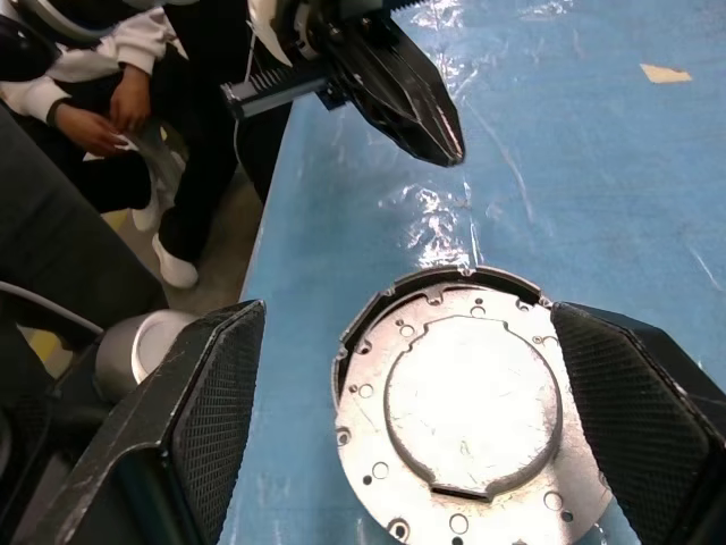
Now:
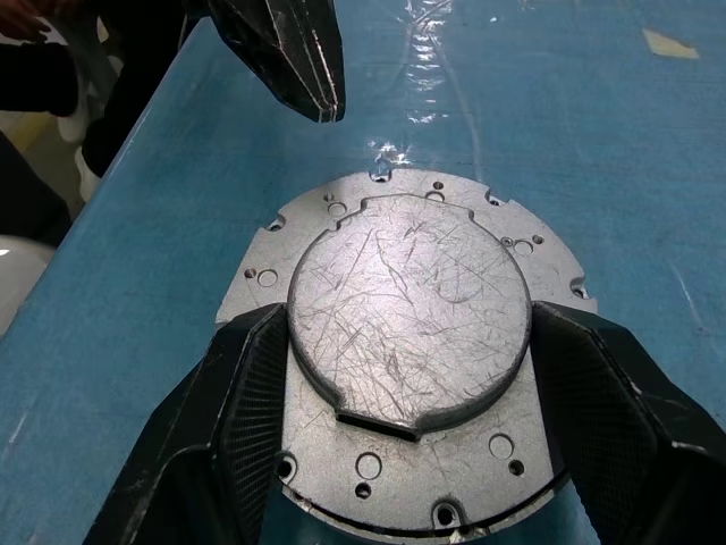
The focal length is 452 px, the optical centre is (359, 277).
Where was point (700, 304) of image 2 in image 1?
[718, 274]
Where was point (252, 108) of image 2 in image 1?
[345, 186]
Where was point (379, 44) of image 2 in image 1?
hidden
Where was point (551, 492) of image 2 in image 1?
on the gripper
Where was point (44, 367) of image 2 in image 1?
hidden
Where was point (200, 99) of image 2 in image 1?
[305, 186]
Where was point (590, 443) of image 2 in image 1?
on the gripper
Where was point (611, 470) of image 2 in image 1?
on the gripper
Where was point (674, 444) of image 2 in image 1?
on the gripper
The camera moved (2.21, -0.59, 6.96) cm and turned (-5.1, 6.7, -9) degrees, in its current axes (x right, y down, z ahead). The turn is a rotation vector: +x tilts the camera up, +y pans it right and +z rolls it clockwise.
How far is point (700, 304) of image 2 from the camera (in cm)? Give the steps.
In image 1: (718, 274)
Lens distortion: small
Corrected for the turn = (718, 274) rotated by (5.1, -6.7, 9) degrees = (638, 284)
Shift in x = 638 - 700 = -62 px
Pixels from centre = 638 - 359 = 279 px
Depth = (focal length * move right - pixels from centre * move ahead) / shift = (452 * 2.21 - 279 * 6.96) / (-62) = (998.92 - 1941.84) / (-62) = -942.92 / (-62) = 15.2 cm
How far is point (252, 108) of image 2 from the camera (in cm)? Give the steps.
In image 1: (345, 186)
Lens distortion: small
Corrected for the turn = (345, 186) rotated by (5.1, -6.7, 9) degrees = (309, 137)
Shift in x = 309 - 252 = 57 px
Pixels from centre = 309 - 359 = -50 px
Depth = (focal length * move right - pixels from centre * move ahead) / shift = (452 * 2.21 - (-50) * 6.96) / 57 = (998.92 - (-348)) / 57 = 1346.92 / 57 = 23.6 cm
